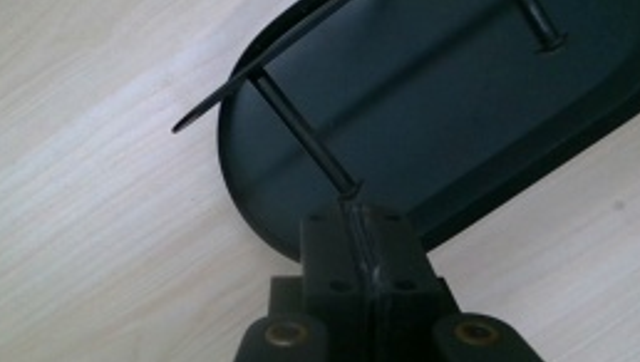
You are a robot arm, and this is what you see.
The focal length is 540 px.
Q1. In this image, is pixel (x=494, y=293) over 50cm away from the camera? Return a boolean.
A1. false

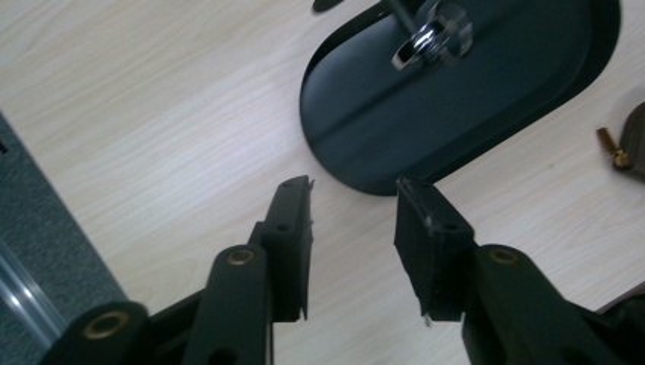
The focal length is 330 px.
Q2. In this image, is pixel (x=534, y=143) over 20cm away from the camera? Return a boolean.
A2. true

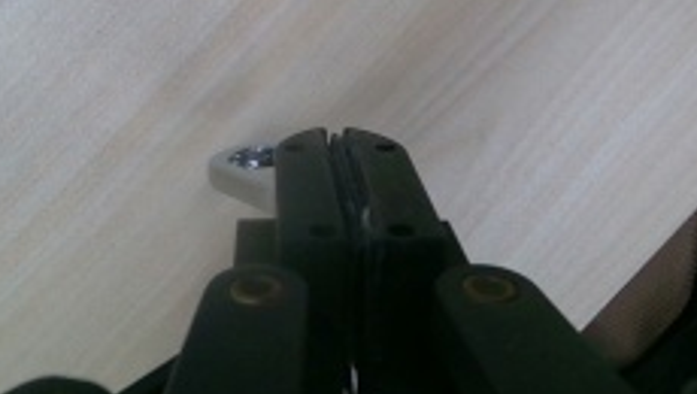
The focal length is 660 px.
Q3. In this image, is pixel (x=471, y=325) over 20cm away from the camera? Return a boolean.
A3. false

